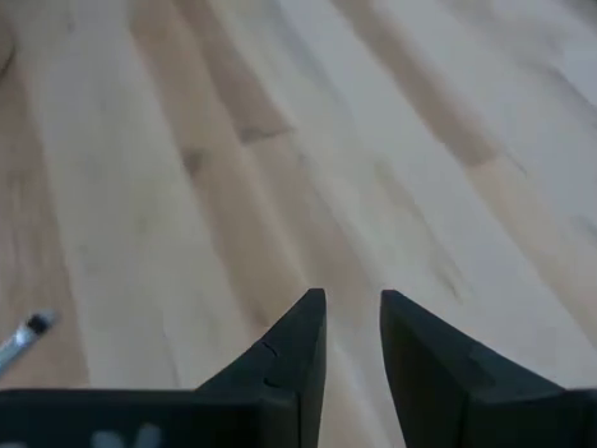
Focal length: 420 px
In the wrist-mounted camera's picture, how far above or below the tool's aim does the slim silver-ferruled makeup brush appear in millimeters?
down 76 millimeters
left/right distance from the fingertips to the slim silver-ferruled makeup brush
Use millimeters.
left 168 millimeters
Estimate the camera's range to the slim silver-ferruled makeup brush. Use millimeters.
235 millimeters
